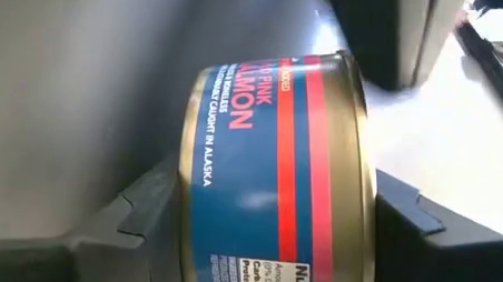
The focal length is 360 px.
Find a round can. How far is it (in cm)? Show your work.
Position in the image: (276, 175)
Opposite edges: (180, 177), (373, 177)
Span in the image = 373 − 180 = 193 px
True span ≈ 4.3 cm
Distance = focal length × true span / span in the image = 360 × 4.3 / 193 = 8.0 cm
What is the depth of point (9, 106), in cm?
13.7
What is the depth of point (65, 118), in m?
0.146
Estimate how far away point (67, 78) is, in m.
0.158
